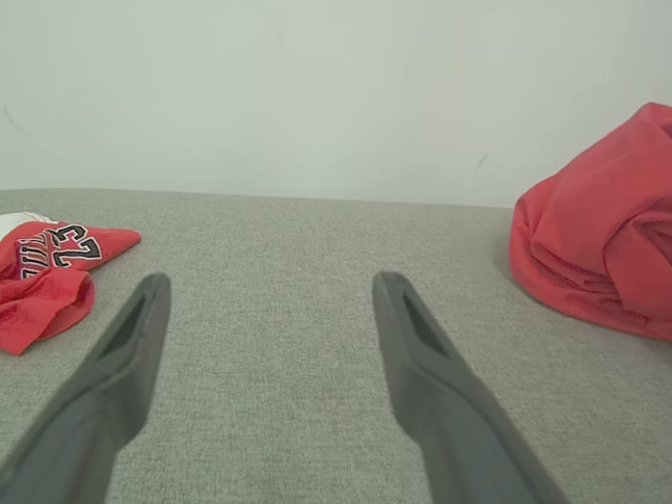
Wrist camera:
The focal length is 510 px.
Input: Report the depth value at the spot at [250, 460].
(a) 98.8 centimetres (b) 46.1 centimetres (c) 21.5 centimetres
Output: (c)
Input: Report the depth value at the spot at [352, 482].
(a) 21.5 centimetres (b) 14.2 centimetres
Output: (a)
Input: Report the depth value at the spot at [187, 290].
(a) 17.2 centimetres (b) 31.4 centimetres (c) 9.4 centimetres (d) 5.1 centimetres
Output: (b)
Input: Report the depth value at the spot at [6, 229].
(a) 66.5 centimetres (b) 265.9 centimetres (c) 33.3 centimetres (d) 133.0 centimetres
Output: (c)
Input: Report the depth value at the spot at [467, 45].
(a) 99.9 centimetres (b) 61.1 centimetres (c) 163.2 centimetres
Output: (b)
Input: Report the depth value at the spot at [651, 343].
(a) 32.5 centimetres (b) 54.9 centimetres (c) 19.2 centimetres
Output: (a)
Input: Where along the depth axis is the spot at [635, 296], counting from the camera?
(a) 70.5 centimetres (b) 21.0 centimetres (c) 31.5 centimetres (d) 47.1 centimetres
Output: (c)
